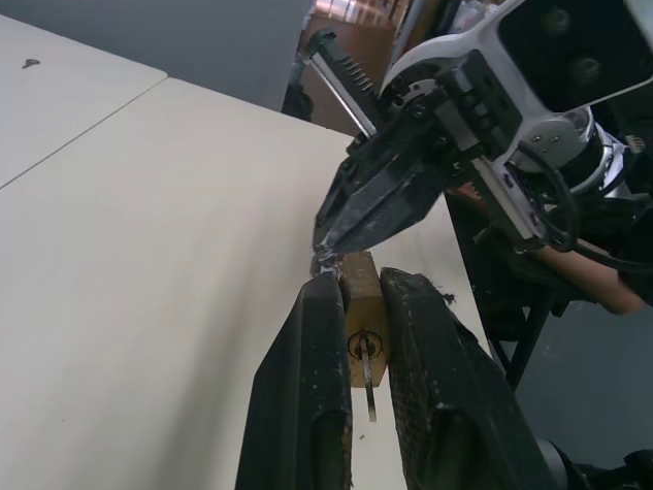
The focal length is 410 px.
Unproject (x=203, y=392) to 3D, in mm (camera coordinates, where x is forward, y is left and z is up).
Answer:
(205, 62, -75)

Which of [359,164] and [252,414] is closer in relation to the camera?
[252,414]

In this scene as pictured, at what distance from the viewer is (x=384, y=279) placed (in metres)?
0.096

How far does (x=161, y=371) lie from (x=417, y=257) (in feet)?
0.838

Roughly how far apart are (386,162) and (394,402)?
0.082 meters

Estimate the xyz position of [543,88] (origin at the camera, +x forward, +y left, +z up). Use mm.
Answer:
(140, -75, 55)

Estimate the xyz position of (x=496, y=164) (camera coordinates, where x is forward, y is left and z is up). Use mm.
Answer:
(153, -65, 31)

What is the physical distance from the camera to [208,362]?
220 millimetres

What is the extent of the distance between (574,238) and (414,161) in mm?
109

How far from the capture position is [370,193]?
0.449ft

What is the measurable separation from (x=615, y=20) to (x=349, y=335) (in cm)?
12.2

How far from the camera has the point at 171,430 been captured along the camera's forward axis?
0.613 ft

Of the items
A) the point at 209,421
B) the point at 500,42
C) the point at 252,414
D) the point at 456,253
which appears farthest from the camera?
the point at 456,253

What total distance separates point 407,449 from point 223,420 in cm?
15.1

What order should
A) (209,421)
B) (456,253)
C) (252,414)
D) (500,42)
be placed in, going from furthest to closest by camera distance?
(456,253)
(209,421)
(500,42)
(252,414)

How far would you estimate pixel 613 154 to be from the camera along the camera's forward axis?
27.6cm

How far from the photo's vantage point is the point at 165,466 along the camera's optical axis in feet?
0.573

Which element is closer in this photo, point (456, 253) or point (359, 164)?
point (359, 164)

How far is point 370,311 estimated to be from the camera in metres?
0.088

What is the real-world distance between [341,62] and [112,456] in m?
0.191

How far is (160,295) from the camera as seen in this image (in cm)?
24.3

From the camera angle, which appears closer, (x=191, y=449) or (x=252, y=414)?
(x=252, y=414)

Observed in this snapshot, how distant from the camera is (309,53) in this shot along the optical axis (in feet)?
0.535
